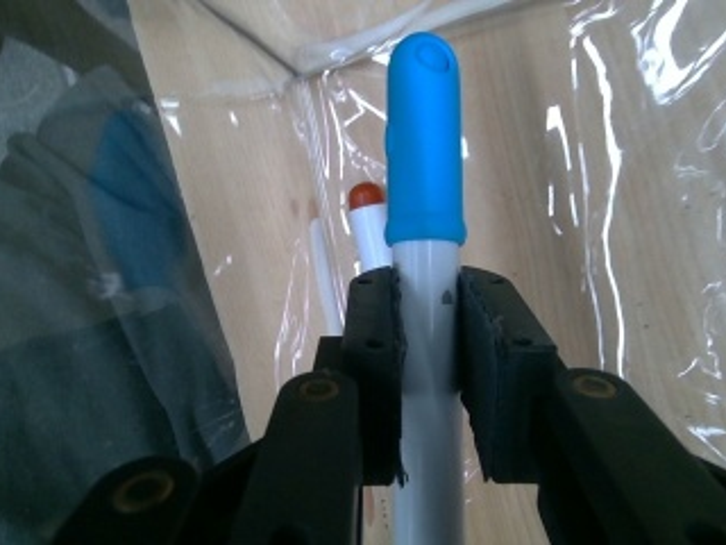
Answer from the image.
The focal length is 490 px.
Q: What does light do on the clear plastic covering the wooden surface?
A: It reflects off the plastic as bright white streaks and glints.
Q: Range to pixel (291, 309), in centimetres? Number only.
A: 21.6
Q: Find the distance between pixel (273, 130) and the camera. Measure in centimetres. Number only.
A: 21.0
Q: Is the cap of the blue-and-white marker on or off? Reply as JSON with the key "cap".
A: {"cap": "on"}
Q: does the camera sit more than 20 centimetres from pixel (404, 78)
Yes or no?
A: No.
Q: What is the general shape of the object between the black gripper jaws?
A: It is a long, slim cylinder with a rounded end.
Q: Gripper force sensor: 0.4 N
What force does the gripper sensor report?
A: The gripper sensor reports a force of 0.4 N.
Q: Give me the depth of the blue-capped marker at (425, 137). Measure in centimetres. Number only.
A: 10.6
